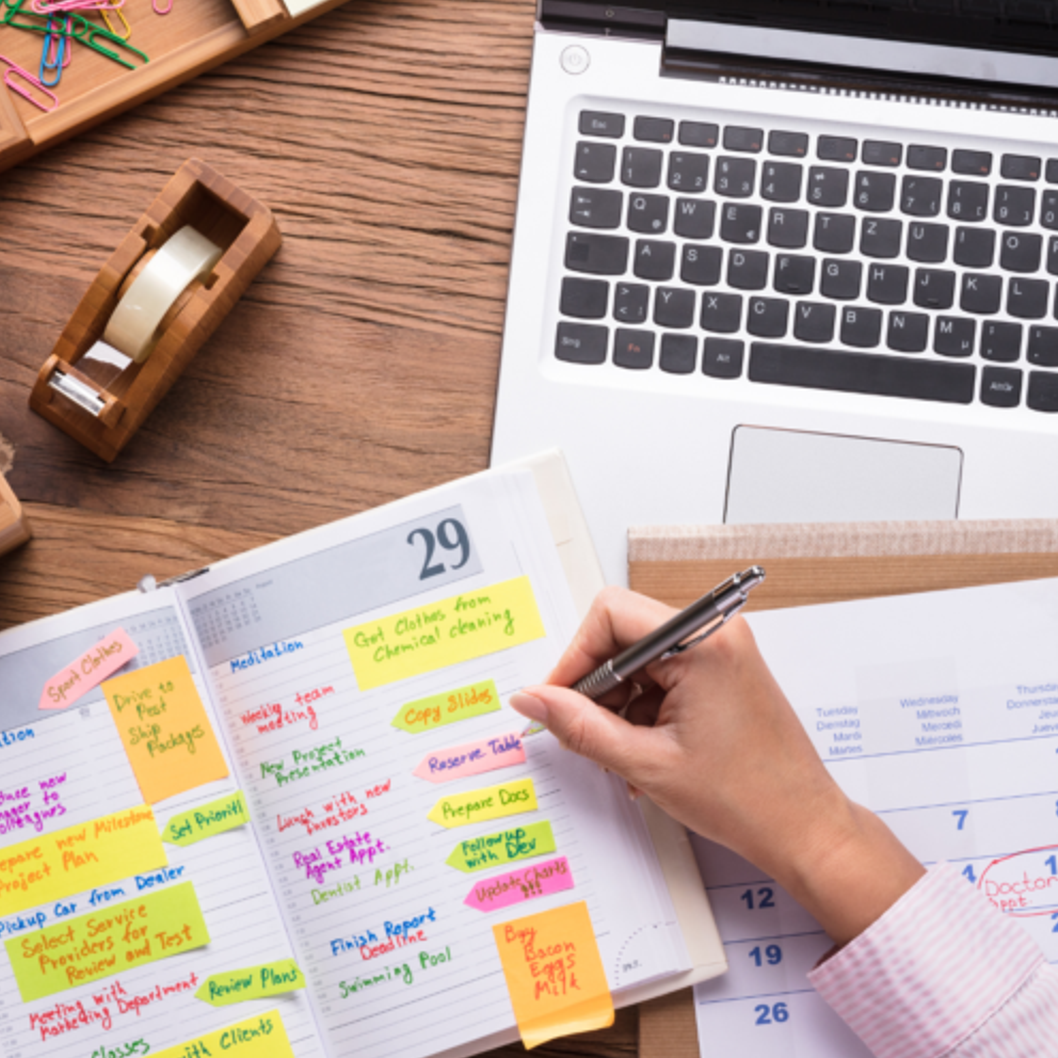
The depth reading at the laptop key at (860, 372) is 66.3 cm.
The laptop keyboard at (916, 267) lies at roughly 67.0 cm from the camera.
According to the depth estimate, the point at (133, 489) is 66.1 cm from the camera.
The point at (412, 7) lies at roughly 68.3 cm from the camera.
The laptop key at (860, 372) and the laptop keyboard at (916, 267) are 5.1 cm apart.
